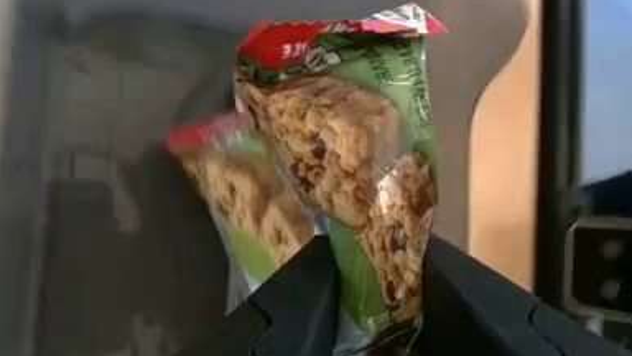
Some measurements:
Which has the larger distance to the camera, the spot at <32, 266> or the spot at <481, 104>? -> the spot at <481, 104>
I need the actual distance from the black tub near <104, 43> to the spot at <501, 180>, not the on-screen one. -> 19.9 cm
What distance is the black tub near <104, 43> from the camera at? -> 18.8 cm
